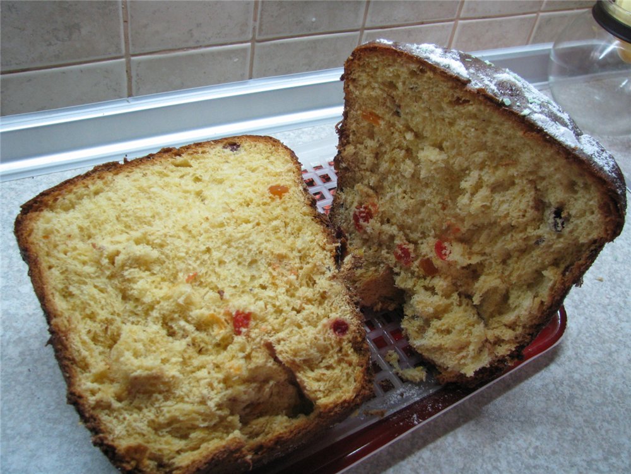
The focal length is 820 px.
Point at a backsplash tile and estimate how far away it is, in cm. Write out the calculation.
Location: (189, 68)
Opposite edges: (132, 77), (248, 59)
Size in pixels = sqrt((248 - 132)^2 + (77 - 59)^2) = 117 px
Real size: about 9.5 cm
Distance = focal length * real size / size in pixels = 820 * 9.5 / 117 = 66.6 cm
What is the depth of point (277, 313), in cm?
49.0
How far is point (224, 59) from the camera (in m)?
0.68
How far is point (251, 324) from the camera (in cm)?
48.1
